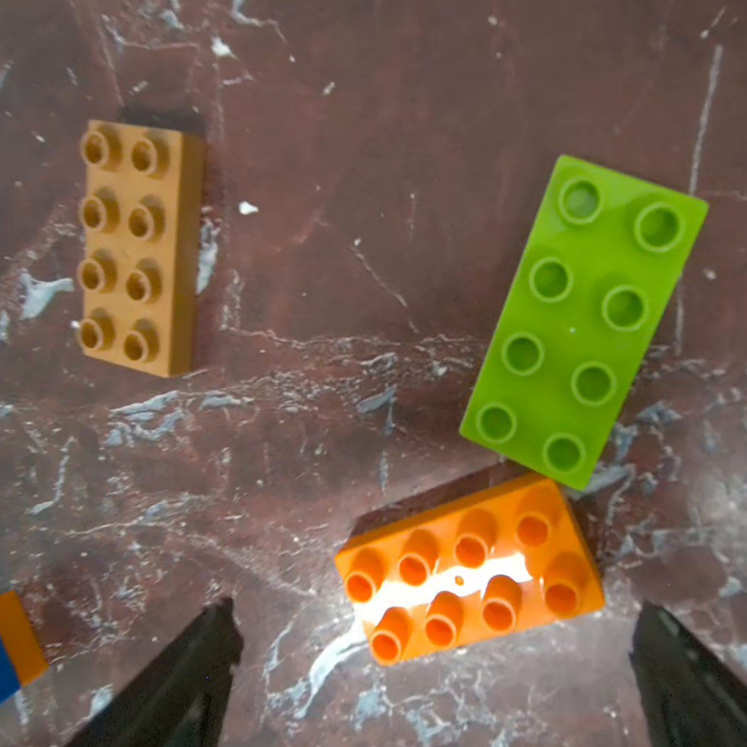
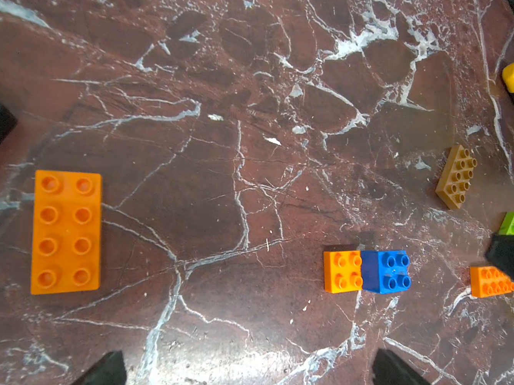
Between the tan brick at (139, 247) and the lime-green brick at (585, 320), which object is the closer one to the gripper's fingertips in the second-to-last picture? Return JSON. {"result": "lime-green brick"}
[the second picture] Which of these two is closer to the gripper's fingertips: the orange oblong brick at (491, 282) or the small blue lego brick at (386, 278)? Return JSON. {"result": "small blue lego brick"}
